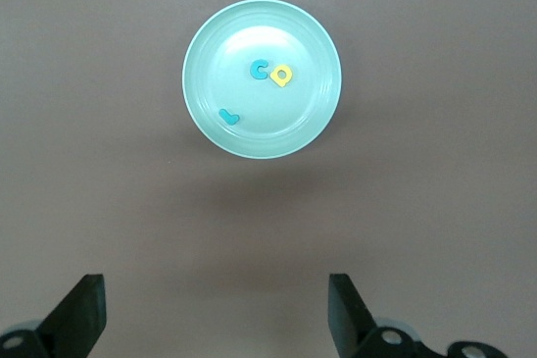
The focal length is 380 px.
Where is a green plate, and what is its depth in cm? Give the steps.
Location: (262, 70)
Opposite edges: (182, 78), (341, 78)
Size in the image = 341 - 182 = 159 px
Real size ≈ 19.6 cm
Distance from the camera = focal length * real size / size in the image = 380 * 19.6 / 159 = 46.8 cm
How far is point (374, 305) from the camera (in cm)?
55.8
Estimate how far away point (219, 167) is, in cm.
52.3
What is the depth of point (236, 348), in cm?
58.9
